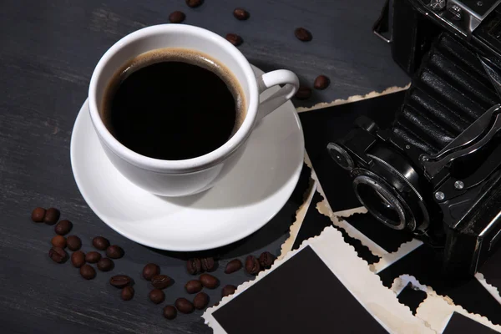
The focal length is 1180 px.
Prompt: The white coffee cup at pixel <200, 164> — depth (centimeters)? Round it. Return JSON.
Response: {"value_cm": 66}

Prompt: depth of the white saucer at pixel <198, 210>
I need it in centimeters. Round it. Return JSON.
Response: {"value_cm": 72}

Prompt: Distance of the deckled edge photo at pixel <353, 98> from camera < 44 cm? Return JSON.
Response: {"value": false}

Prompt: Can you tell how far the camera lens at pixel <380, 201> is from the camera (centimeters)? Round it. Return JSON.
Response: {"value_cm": 75}

